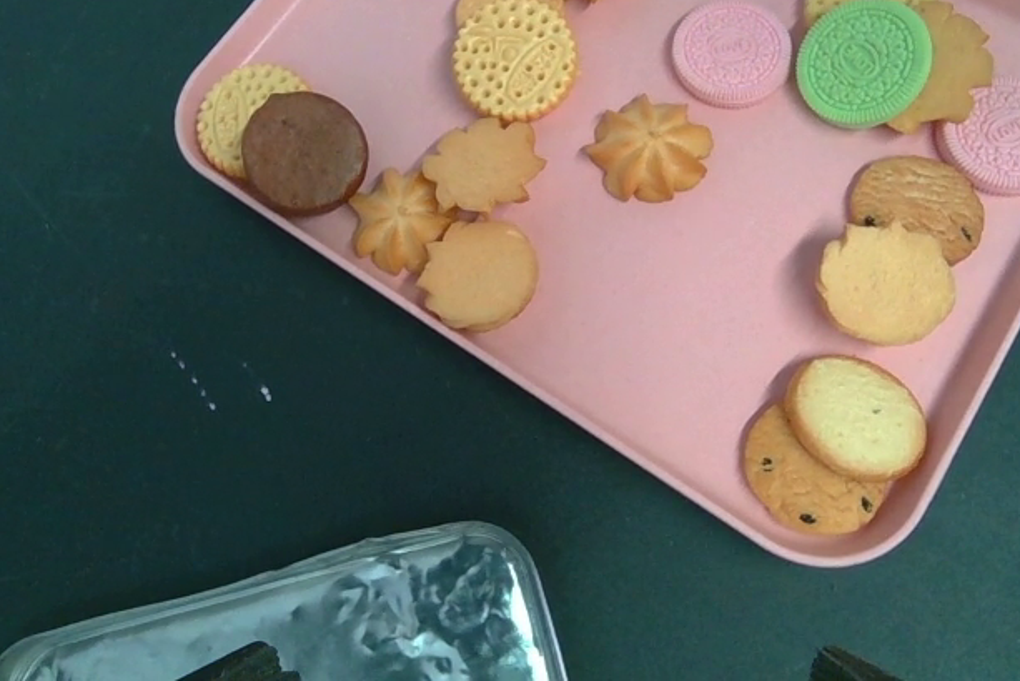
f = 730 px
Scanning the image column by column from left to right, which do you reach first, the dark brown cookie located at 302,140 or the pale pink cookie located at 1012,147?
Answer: The dark brown cookie.
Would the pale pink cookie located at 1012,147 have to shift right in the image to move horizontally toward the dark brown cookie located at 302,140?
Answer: No.
